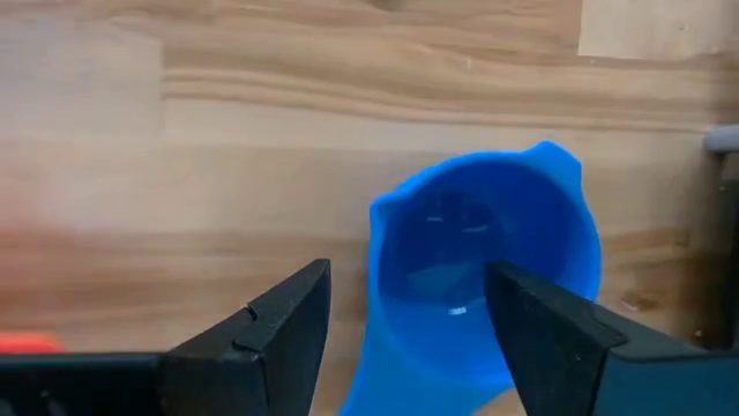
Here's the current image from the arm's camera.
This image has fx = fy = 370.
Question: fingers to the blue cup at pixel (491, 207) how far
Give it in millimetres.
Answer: 56

